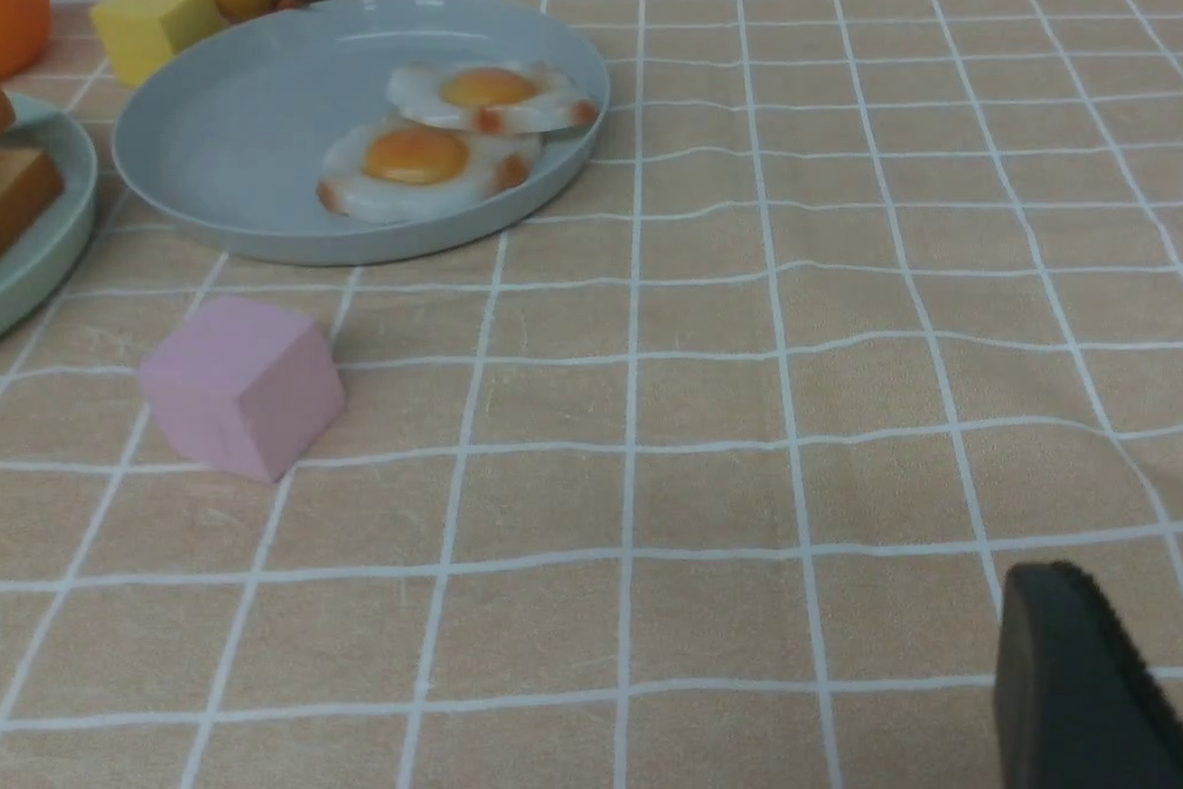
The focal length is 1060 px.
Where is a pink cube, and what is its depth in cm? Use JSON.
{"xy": [241, 385], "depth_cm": 27.9}
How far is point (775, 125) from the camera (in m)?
0.441
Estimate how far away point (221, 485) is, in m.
0.298
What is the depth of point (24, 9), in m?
0.456
